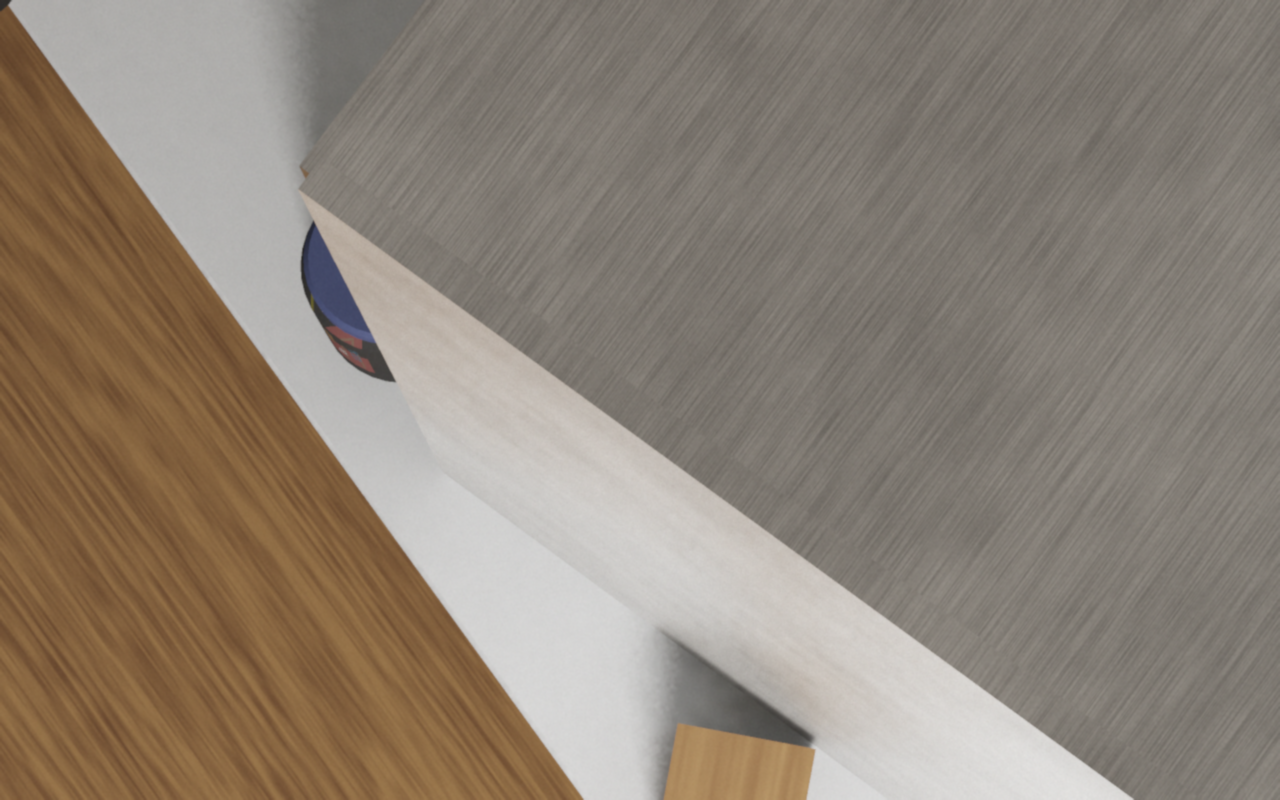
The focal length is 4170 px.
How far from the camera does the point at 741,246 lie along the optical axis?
107.6 cm

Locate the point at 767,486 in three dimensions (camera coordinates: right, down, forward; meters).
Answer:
(0.033, 0.022, 1.067)

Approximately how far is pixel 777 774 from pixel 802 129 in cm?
63.4

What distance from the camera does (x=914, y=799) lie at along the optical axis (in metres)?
1.618

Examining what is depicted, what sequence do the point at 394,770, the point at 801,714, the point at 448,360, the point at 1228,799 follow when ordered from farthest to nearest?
1. the point at 394,770
2. the point at 801,714
3. the point at 448,360
4. the point at 1228,799

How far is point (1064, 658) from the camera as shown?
1.062 metres

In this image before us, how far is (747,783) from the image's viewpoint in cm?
167.4

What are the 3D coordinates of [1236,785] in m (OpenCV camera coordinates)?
(0.151, 0.098, 1.057)

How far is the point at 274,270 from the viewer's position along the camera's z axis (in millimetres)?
1759

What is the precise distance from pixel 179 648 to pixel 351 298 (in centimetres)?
80.2

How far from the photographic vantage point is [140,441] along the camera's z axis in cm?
242.0

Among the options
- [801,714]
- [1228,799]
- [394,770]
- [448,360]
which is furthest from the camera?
[394,770]

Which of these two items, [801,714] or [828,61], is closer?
[828,61]

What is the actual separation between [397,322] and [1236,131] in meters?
0.281

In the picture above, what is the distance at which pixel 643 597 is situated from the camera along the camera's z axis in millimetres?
1613

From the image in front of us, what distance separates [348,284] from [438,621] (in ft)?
3.882

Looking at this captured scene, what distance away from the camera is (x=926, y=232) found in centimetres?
107.6

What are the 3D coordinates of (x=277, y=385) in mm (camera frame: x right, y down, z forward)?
(-210, -8, 2423)

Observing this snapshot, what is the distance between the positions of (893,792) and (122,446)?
0.865 metres

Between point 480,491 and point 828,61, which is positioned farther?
point 480,491

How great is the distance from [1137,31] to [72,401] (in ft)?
4.662

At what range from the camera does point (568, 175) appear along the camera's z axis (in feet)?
3.538

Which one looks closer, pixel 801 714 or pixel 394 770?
pixel 801 714
